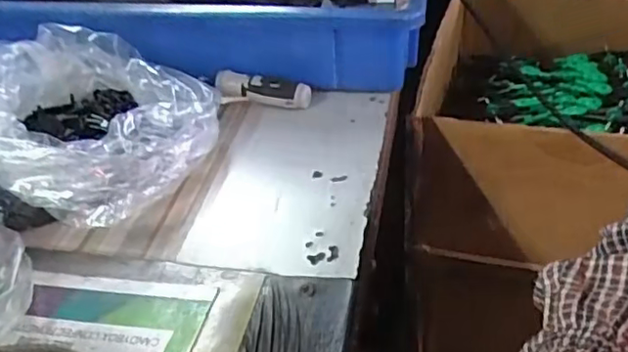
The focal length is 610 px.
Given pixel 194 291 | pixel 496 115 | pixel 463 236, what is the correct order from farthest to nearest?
1. pixel 496 115
2. pixel 463 236
3. pixel 194 291

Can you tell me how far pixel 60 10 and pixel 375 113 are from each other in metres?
0.279

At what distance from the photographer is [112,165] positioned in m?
0.381

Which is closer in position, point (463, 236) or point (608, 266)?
point (608, 266)

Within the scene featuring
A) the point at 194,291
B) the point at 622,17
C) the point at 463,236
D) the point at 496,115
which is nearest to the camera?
the point at 194,291

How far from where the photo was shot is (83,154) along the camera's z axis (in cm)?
37.6

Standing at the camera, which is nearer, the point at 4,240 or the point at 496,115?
the point at 4,240

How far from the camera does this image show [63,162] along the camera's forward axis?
37.5cm

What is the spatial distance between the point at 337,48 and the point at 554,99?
418mm

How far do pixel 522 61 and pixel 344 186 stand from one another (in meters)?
0.576

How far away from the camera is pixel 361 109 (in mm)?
494

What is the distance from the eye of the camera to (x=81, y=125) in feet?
1.517

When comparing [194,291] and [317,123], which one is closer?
[194,291]

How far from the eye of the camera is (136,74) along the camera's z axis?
0.482m

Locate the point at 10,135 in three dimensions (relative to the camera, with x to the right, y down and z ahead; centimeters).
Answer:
(-18.5, -2.5, 38.7)

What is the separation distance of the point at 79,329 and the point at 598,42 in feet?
2.647

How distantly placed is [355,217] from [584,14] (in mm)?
656

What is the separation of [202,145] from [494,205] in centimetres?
29.2

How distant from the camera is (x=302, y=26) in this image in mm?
483

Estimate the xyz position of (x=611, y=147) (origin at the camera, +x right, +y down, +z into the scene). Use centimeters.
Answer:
(26.6, -2.5, 52.2)

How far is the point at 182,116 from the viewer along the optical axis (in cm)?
43.6

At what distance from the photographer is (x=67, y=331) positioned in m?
0.316

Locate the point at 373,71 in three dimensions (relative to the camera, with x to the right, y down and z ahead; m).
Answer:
(0.050, -0.087, 0.500)
